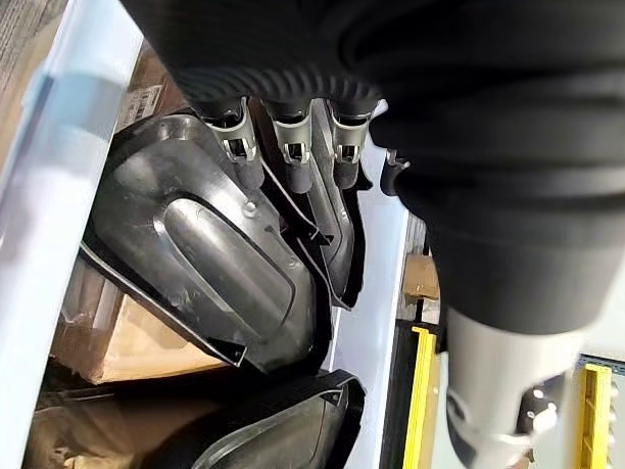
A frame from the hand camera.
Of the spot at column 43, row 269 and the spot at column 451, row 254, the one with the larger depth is the spot at column 43, row 269.
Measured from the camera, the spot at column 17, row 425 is 10.7 centimetres away.
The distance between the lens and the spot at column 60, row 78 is 13.1 centimetres.
